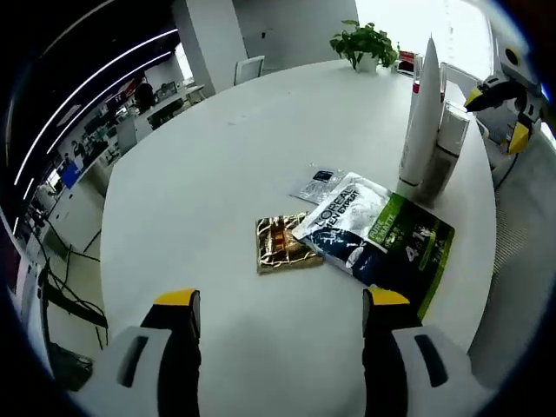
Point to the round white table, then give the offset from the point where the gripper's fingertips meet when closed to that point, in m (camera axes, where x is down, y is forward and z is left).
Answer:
(217, 156), offset (-0.150, 0.206, 0.123)

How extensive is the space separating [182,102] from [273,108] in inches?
115.51

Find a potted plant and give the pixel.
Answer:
[365,42]

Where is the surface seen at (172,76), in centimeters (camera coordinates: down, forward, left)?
(-374.2, 351.2, 313.9)

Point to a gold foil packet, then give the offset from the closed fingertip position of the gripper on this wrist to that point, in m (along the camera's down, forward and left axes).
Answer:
(282, 245), offset (-0.013, 0.059, -0.003)

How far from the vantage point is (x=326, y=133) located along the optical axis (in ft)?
1.015

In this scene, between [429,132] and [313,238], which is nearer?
[429,132]

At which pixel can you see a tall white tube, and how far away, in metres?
(423,109), 0.100 metres

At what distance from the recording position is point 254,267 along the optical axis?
6.89 inches

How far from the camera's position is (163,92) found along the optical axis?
2.516m

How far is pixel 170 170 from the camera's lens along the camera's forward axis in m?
0.347

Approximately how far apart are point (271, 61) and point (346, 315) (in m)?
3.565

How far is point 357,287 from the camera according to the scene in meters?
0.141

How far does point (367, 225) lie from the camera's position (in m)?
0.175

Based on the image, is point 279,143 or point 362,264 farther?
point 279,143

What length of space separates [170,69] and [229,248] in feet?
19.573

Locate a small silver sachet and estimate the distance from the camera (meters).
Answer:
(318, 184), 0.229 meters

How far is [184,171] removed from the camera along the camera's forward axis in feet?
1.069

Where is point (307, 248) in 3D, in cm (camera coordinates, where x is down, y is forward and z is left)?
(4.0, 17.5, -2.5)

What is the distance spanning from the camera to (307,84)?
0.582 m

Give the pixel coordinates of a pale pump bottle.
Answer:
[447, 148]

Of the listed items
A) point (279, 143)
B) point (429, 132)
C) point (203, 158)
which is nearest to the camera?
point (429, 132)

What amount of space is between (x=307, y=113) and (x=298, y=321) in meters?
0.405
